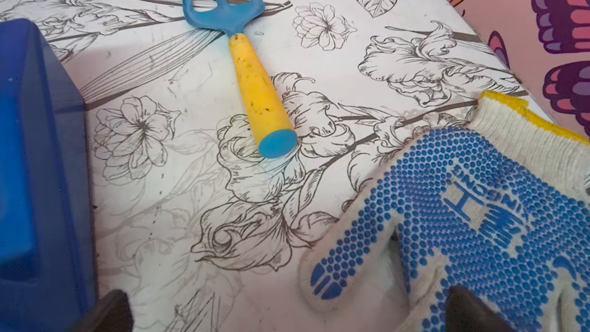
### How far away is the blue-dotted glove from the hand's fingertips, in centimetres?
I estimate 15.0 cm.

